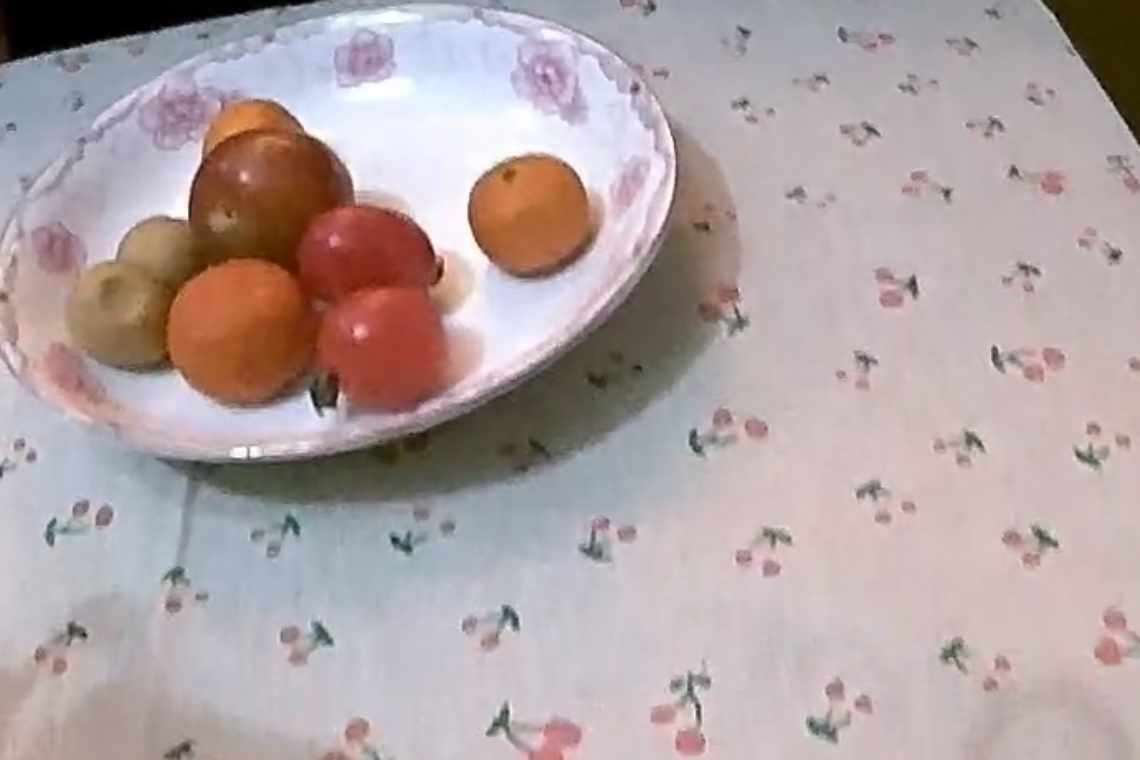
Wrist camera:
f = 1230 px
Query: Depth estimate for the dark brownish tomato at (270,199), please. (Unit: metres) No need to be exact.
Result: 0.30 metres, roughly.
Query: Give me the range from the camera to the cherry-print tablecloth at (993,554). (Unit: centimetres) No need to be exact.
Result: Somewhere near 24 centimetres.
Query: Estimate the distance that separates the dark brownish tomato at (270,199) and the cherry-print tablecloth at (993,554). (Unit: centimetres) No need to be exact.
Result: Close to 19 centimetres.
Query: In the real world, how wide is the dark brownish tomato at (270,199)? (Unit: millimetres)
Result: It measures about 42 millimetres.
